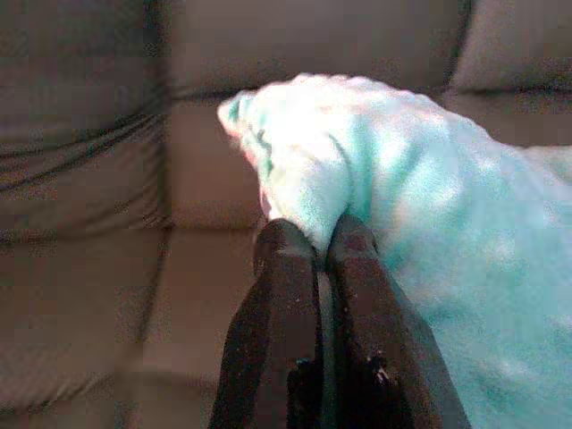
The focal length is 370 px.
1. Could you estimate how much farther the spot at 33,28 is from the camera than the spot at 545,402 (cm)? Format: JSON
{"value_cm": 39.5}
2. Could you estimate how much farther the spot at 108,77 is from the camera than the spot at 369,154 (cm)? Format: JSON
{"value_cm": 44.7}
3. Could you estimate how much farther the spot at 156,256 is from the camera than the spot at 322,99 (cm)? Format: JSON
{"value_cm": 48.2}
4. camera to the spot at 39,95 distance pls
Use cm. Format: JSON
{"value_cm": 52.2}
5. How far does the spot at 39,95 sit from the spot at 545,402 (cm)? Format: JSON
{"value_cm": 65.0}
